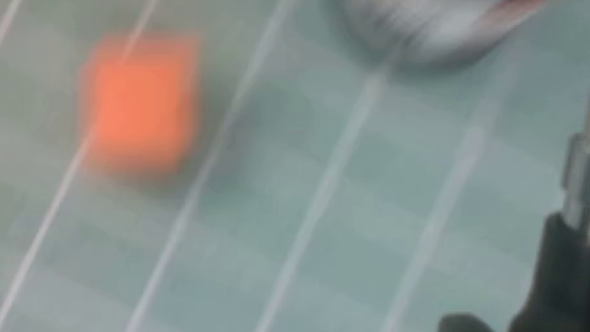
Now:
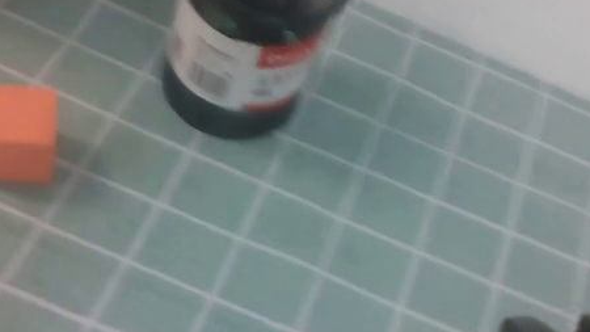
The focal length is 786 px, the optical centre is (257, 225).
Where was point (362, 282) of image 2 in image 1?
out of view
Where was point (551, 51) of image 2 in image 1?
out of view
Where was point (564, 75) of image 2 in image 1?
out of view
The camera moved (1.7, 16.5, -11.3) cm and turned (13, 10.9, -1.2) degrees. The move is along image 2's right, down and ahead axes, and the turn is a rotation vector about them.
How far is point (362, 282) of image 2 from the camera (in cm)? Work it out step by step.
Same point in image 1: out of view, so can't triangulate
Estimated depth ≈ 46.5 cm
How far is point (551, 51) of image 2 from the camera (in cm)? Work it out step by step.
Same point in image 1: out of view, so can't triangulate
Estimated depth ≈ 56.3 cm
